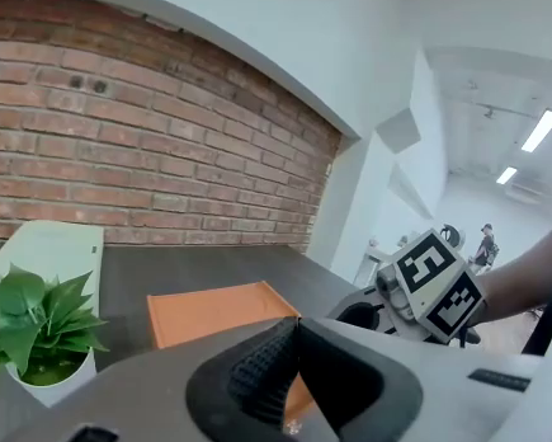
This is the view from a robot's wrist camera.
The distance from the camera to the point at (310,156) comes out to 95 centimeters.
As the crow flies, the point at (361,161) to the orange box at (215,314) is 98 centimeters.
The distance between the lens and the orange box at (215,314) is 30 centimeters.
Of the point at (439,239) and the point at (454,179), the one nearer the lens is the point at (439,239).
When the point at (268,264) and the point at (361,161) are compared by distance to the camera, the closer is the point at (268,264).
